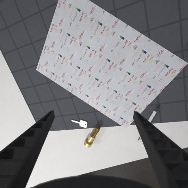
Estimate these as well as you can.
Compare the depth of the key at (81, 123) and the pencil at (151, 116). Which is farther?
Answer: The key is the more distant one.
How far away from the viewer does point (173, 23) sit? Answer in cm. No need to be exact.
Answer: 25 cm from the camera.
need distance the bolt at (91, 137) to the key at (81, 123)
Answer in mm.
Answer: Around 49 mm, point to point.
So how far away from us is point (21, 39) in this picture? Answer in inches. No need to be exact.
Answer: Depth: 14 in.
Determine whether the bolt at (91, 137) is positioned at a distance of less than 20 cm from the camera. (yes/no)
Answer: No.
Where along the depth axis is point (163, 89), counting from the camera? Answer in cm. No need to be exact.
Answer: Around 30 cm.
